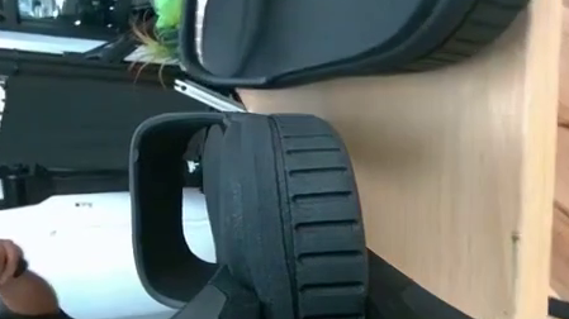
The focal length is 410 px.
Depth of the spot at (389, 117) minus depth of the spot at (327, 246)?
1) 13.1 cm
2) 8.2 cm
2

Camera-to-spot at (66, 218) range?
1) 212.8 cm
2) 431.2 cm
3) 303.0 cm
3

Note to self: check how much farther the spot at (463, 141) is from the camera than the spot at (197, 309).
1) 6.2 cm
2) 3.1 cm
1

